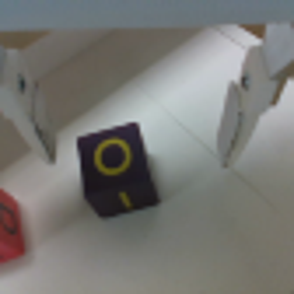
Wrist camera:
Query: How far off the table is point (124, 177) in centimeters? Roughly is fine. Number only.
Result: 3
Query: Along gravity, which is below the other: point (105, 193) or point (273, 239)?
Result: point (273, 239)
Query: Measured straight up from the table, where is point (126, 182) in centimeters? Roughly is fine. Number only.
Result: 3
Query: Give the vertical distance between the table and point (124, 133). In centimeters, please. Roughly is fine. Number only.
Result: 3
